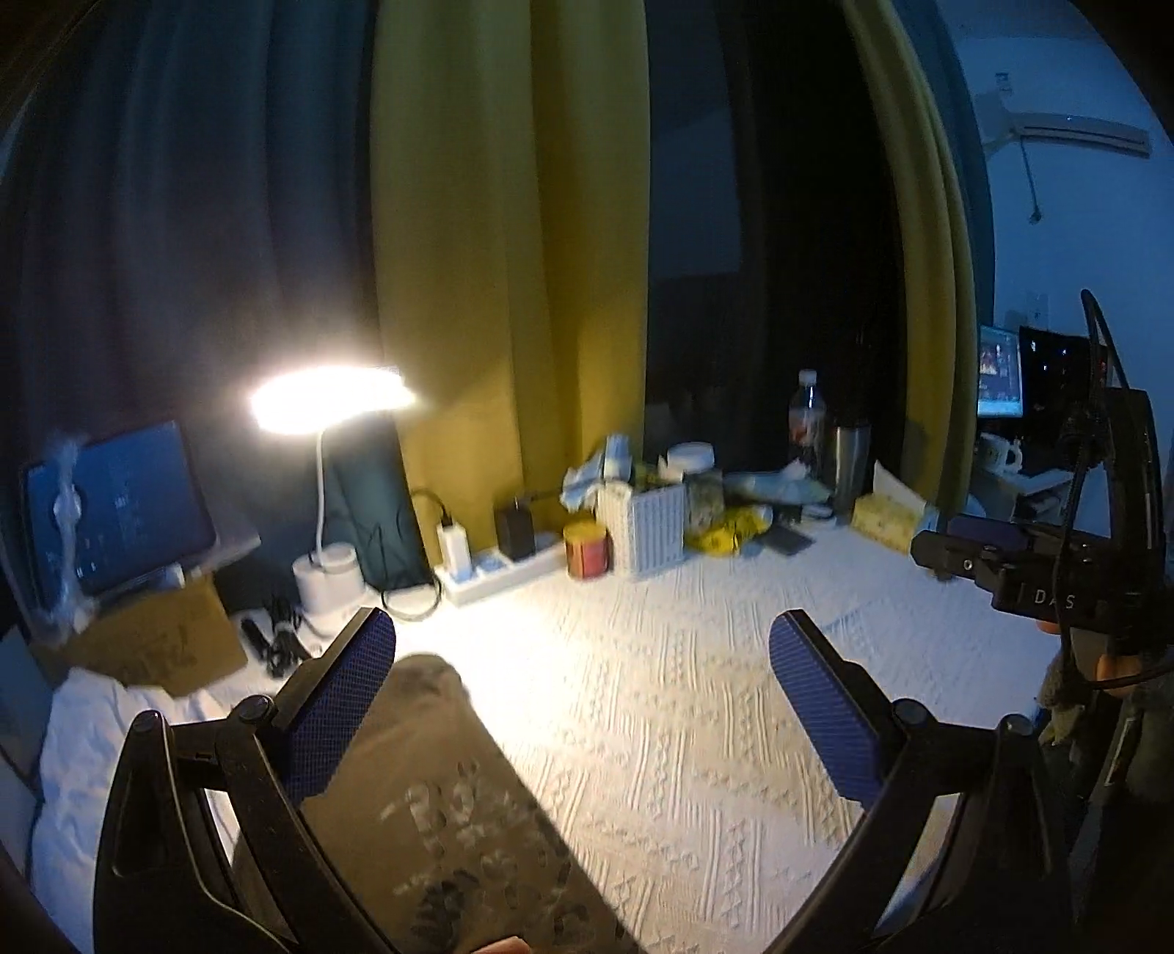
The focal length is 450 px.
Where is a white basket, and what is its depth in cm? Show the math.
Location: (654, 533)
Edge pixels: (607, 528), (683, 530)
Size in the image = √((683 − 607)² + (530 − 528)²) = 76 px
Actual size ≈ 10.2 cm
Distance = focal length × actual size ÷ size in the image = 450 × 10.2 ÷ 76 = 60.4 cm
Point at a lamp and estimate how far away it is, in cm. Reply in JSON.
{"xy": [331, 401], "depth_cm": 35.8}
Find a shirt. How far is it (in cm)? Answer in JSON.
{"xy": [456, 808], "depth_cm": 25.8}
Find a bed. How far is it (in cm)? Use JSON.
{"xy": [698, 698], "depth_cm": 37.0}
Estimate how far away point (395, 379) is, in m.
0.411
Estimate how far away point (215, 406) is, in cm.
37.6
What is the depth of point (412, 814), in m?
0.245
